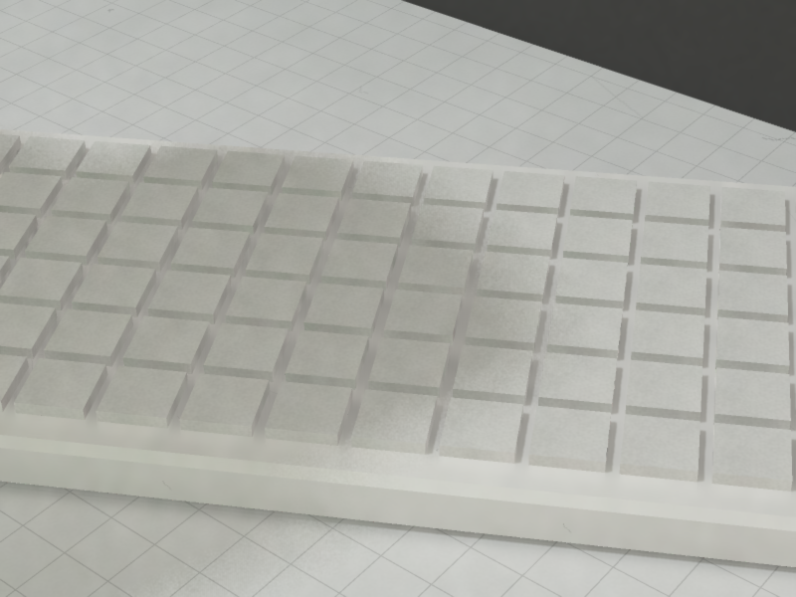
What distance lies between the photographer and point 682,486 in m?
0.333

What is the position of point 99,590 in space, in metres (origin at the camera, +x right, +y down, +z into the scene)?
(-0.062, 0.060, 0.333)

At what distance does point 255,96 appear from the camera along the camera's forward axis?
50.0cm

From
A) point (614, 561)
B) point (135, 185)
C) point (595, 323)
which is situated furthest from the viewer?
point (135, 185)

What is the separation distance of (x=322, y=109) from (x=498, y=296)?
129 mm

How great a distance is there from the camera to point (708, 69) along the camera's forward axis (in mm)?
483

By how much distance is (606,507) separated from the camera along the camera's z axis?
33.1cm

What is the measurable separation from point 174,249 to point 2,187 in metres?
0.055

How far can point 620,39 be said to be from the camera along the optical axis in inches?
19.66

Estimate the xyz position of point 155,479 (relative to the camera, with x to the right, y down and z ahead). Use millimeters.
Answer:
(-52, 39, 348)

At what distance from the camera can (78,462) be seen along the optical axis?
1.147ft

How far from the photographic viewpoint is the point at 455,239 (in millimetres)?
403

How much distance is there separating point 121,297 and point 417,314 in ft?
0.234

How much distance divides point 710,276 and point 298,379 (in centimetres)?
10.6

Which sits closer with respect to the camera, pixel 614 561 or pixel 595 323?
pixel 614 561

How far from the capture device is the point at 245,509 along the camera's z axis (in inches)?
13.82

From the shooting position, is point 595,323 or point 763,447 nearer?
point 763,447

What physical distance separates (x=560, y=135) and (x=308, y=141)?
0.074 m

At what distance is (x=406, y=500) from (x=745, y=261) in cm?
11.1

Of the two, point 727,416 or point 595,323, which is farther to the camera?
point 595,323

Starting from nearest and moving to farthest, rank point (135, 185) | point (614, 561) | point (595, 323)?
point (614, 561) → point (595, 323) → point (135, 185)

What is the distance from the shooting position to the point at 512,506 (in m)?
0.335

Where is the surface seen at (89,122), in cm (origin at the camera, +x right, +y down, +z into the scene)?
(-9.4, -5.3, 48.9)
